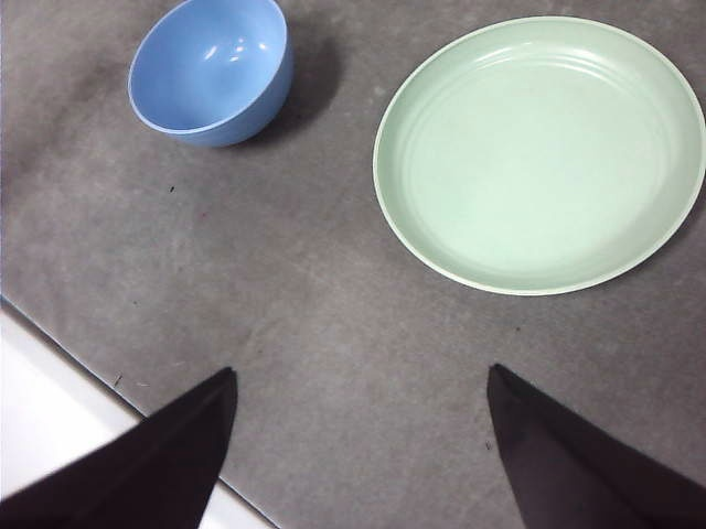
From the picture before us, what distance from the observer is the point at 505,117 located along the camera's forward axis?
0.35 m

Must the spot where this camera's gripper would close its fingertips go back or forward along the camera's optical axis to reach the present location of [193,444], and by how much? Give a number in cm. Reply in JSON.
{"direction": "back", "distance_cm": 2.7}

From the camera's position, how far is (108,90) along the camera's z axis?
0.48 meters

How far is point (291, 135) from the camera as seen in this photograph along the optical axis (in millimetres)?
405

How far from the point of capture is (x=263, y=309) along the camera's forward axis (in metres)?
0.36

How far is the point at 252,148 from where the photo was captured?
0.41 meters

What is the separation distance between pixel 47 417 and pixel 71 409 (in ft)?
0.07

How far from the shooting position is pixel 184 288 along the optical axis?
38.3 cm

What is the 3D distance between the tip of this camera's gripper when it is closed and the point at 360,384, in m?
0.20

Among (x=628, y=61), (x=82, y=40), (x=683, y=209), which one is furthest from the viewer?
(x=82, y=40)

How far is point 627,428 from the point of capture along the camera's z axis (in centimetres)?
27.5

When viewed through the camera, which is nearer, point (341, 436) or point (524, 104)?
point (341, 436)

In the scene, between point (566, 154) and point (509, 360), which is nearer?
point (509, 360)

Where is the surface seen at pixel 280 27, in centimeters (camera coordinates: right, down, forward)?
(-6.2, -18.2, 38.5)

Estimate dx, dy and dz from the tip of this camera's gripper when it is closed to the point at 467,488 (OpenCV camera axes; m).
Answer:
(0.059, 0.100, 0.163)

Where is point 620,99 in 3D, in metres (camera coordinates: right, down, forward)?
(0.171, -0.108, 0.331)

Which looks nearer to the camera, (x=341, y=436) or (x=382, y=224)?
(x=341, y=436)

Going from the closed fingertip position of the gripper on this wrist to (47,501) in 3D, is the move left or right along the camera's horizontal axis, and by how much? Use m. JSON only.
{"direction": "left", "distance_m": 0.045}

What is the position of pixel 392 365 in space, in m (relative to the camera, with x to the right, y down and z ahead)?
(0.020, 0.066, 0.321)

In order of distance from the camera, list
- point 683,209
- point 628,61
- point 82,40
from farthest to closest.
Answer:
1. point 82,40
2. point 628,61
3. point 683,209

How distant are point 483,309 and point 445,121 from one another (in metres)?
0.14

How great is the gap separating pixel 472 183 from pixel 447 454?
177 mm

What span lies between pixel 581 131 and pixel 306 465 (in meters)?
0.28

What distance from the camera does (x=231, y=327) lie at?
0.36 meters

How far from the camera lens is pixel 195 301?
37.7cm

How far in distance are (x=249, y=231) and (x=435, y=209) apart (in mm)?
144

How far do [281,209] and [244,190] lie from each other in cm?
4.0
